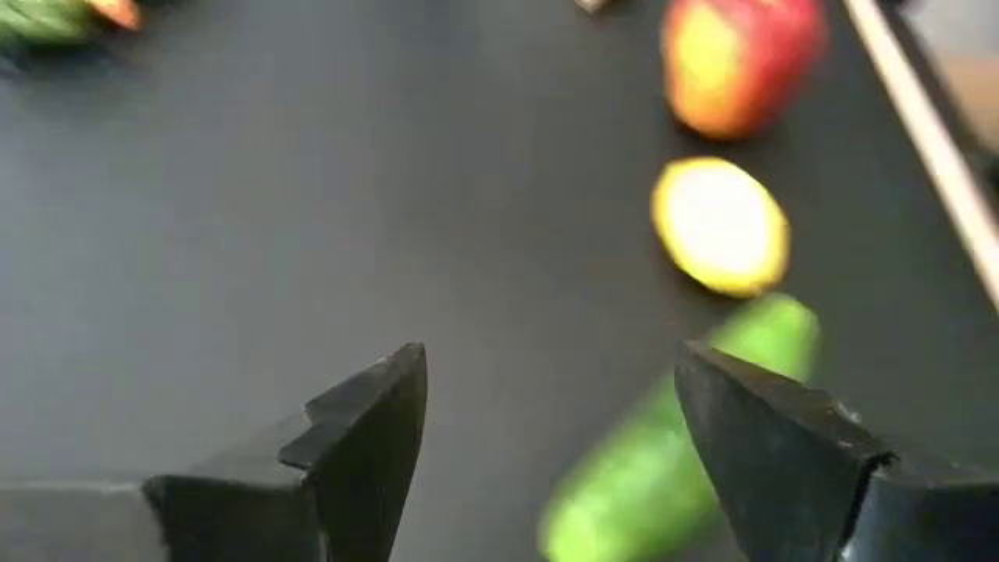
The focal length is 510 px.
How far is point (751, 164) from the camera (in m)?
0.31
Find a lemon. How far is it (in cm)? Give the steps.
Location: (723, 228)
Edges: (690, 273), (753, 178)
Size in the image = √((753 − 690)² + (273 − 178)²) = 114 px
Actual size ≈ 5.7 cm
Depth = focal length × actual size ÷ size in the image = 510 × 5.7 ÷ 114 = 25.5 cm
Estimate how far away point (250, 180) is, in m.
0.33
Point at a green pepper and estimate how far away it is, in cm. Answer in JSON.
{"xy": [632, 505], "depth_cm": 19.6}
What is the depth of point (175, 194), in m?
0.32
